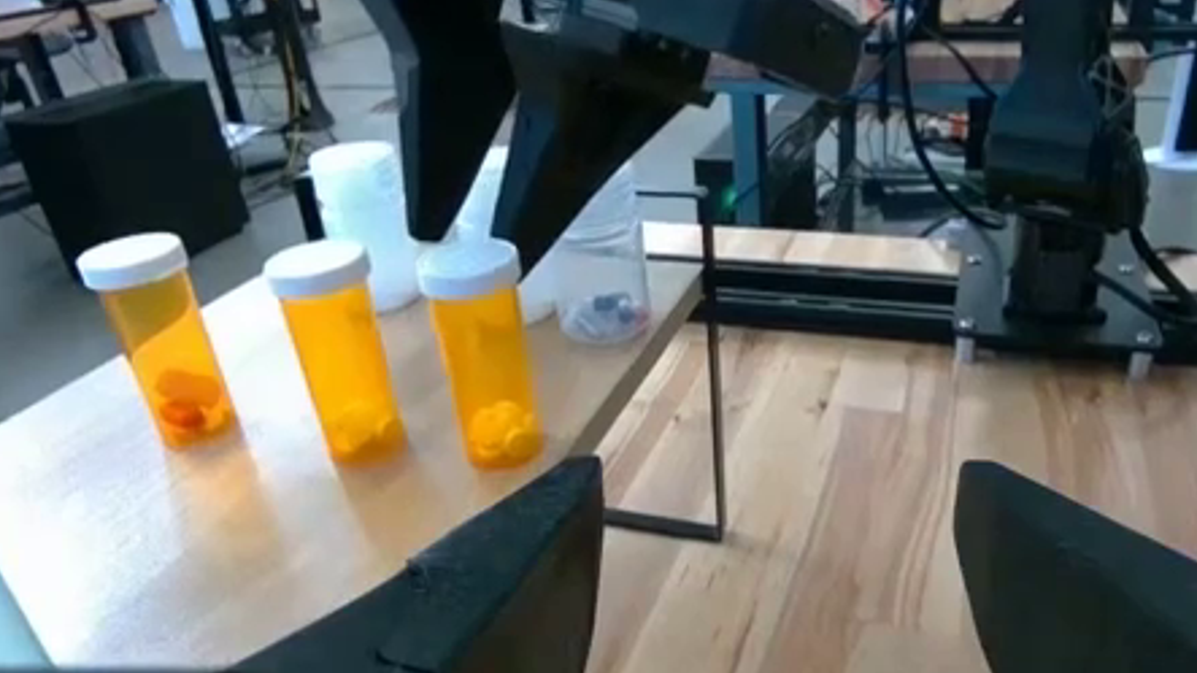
Width across the bottle at <317, 274>, please. Give it in centimeters. Answer in a sentence.
=> I'd put it at 2.1 centimetres.
Need to know how long the bottle at <317, 274> is before moving on. Give it in centimeters. Tell me briefly.
=> Probably 6.3 centimetres.
How far does the white cap at <125, 263> sit from the bottle at <317, 274>? Give it in centimeters. Tell me briefly.
=> About 6.1 centimetres apart.
